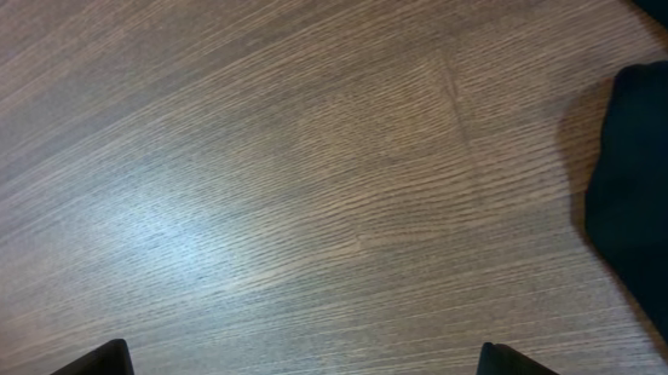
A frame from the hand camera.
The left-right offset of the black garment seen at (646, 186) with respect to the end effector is 162 mm right.
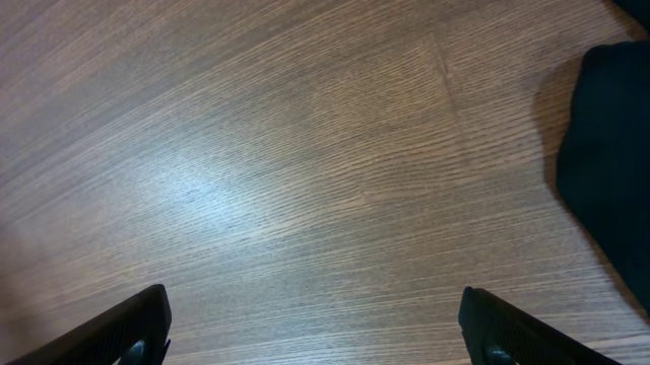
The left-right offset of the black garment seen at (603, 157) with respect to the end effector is 162 mm right.
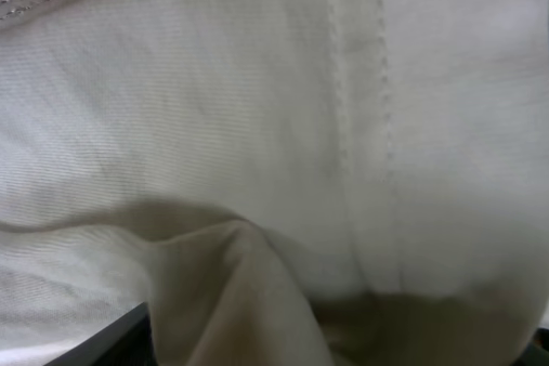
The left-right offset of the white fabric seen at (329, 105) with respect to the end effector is 3 mm right.
